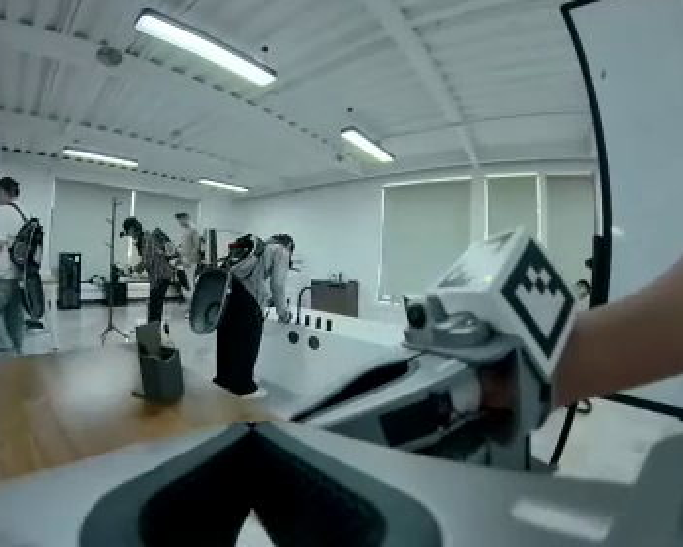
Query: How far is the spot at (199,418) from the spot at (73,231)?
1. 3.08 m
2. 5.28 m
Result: 2
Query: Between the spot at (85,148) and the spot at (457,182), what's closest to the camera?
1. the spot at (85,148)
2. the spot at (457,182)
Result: 1
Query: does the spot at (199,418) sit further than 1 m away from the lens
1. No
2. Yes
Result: 1
